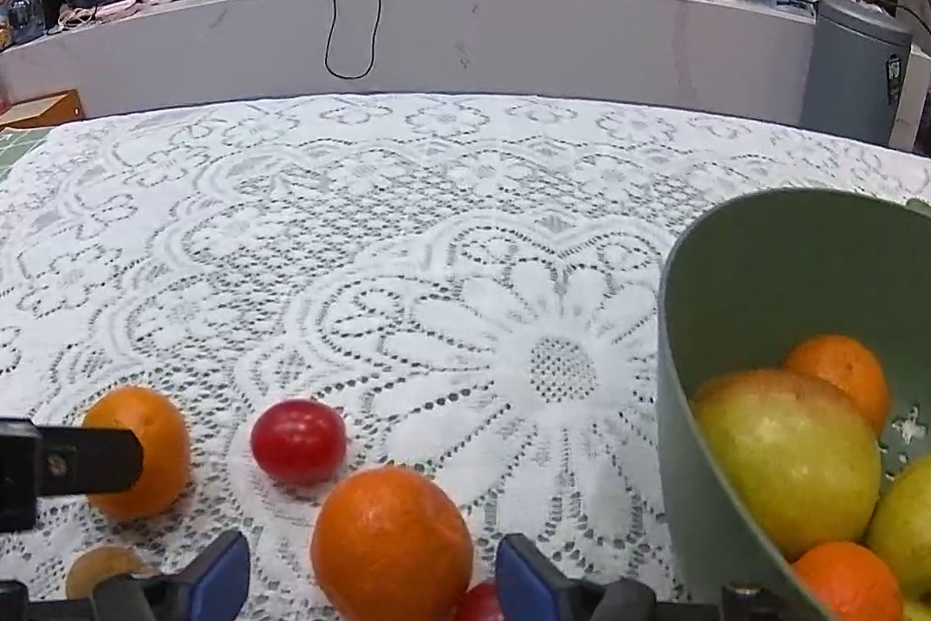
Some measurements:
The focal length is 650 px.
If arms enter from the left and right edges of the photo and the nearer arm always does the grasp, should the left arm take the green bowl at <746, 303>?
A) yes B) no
B
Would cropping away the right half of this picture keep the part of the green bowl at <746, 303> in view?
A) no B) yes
A
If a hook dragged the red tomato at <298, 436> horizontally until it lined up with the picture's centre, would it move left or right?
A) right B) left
A
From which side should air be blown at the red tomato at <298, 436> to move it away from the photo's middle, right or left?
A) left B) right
B
